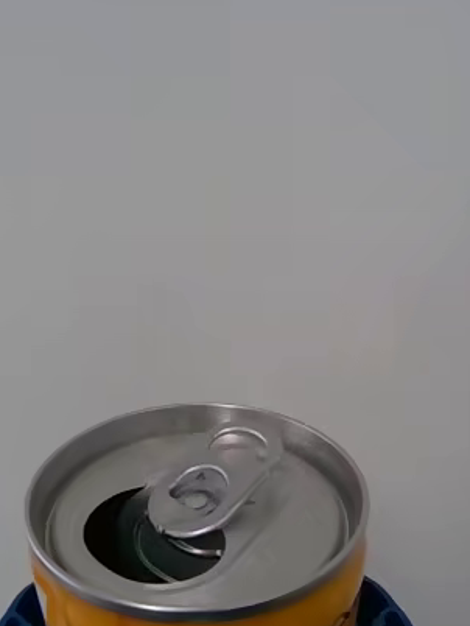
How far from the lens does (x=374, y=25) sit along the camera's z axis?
0.640 ft

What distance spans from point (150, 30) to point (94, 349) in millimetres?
121

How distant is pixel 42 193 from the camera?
24.2 cm

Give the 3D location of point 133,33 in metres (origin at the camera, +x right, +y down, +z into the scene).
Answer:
(-0.035, -0.095, 0.217)

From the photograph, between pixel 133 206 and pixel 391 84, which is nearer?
pixel 391 84

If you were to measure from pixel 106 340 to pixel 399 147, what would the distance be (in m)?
0.132

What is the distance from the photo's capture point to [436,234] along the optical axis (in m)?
0.200

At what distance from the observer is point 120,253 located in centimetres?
23.8

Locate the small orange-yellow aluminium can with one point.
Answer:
(201, 611)

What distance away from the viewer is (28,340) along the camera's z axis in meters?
0.264

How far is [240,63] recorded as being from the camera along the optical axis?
0.685 feet

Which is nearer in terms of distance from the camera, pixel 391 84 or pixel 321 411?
pixel 391 84

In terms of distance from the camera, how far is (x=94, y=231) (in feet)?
0.784

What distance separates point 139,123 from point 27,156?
0.050 m

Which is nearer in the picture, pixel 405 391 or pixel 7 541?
pixel 405 391

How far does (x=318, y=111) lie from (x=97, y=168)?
8.3 centimetres

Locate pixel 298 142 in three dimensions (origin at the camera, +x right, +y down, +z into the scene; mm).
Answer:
(20, -55, 207)

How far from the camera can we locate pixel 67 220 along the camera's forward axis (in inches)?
9.51
